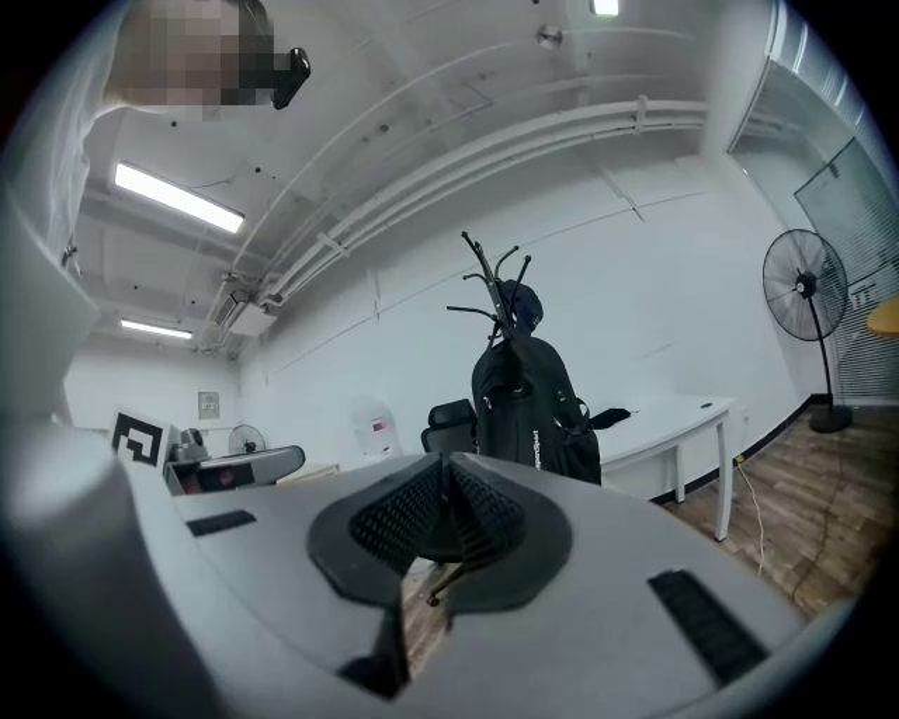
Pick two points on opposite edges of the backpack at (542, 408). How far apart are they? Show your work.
Physical span ≈ 28.0 cm
Opposite edges: (478, 414), (581, 405)
Span in the image = √((581 − 478)² + (414 − 405)²) = 103 px
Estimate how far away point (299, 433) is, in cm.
232.6
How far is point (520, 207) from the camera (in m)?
1.57
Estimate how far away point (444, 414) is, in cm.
147.3
